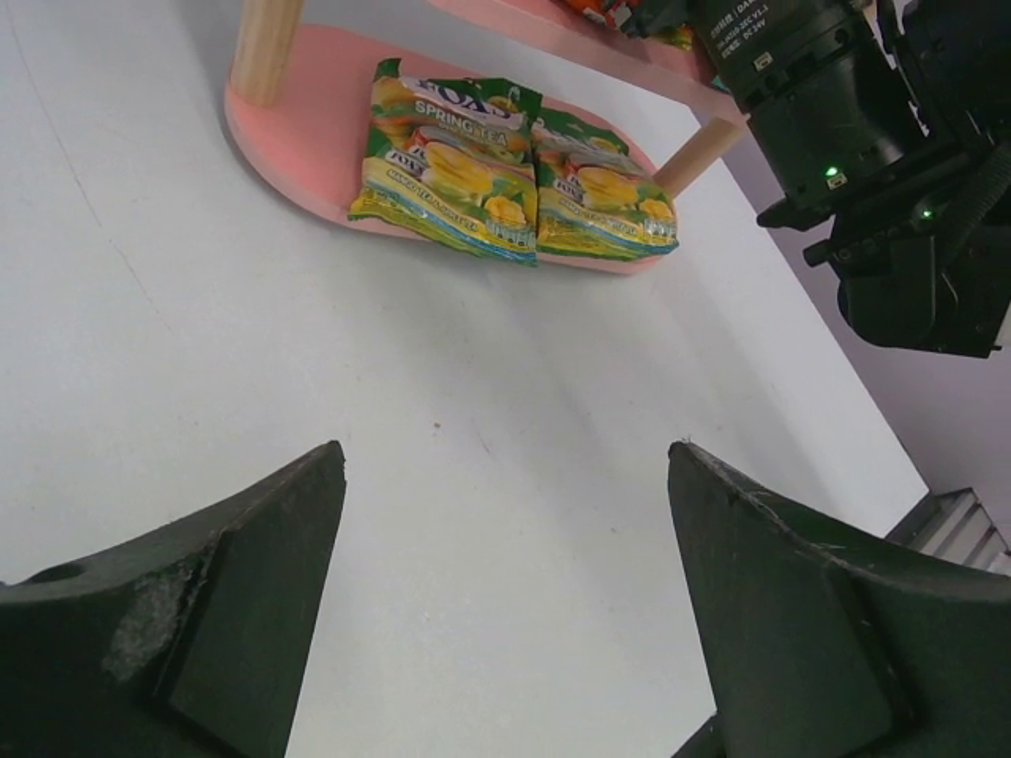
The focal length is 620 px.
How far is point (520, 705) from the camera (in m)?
0.344
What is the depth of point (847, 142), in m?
0.254
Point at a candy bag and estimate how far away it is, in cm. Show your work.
Position in the image: (447, 169)
Endpoints: (368, 144), (533, 174)
Apparent size = √((533 − 368)² + (174 − 144)²) = 168 px
Actual size ≈ 12.0 cm
Depth = focal length × actual size / apparent size = 620 × 12.0 / 168 = 44.3 cm
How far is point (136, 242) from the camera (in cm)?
34.5
